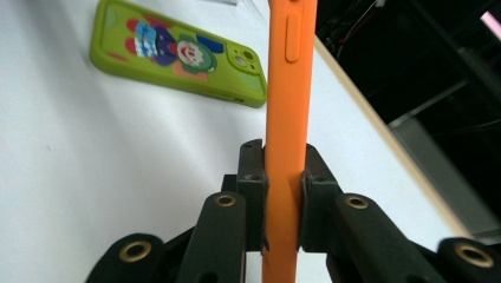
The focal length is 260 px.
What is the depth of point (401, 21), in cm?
131.8
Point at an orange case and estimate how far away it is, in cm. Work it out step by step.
Location: (290, 89)
Edge pixels: (266, 140), (306, 141)
Apparent span = √((306 − 266)² + (141 − 140)²) = 40 px
True span ≈ 1.2 cm
Depth = focal length × true span / apparent span = 260 × 1.2 / 40 = 7.8 cm
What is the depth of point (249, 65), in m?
0.265
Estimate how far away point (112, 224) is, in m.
0.136
